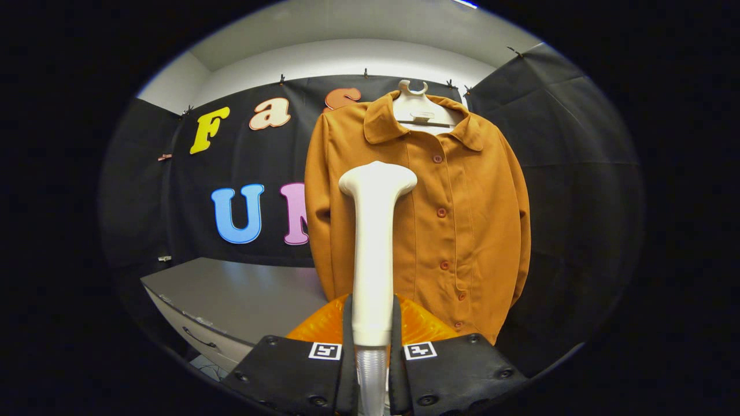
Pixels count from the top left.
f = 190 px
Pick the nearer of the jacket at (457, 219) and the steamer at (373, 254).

I'd say the steamer.

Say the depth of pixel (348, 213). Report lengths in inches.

11.6 inches, roughly.

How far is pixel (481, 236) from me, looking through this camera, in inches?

Estimated at 11.9 inches.

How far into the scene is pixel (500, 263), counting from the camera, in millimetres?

About 296 millimetres from the camera.

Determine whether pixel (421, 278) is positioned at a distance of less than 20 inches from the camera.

Yes

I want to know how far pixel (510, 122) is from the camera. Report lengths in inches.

25.4 inches.

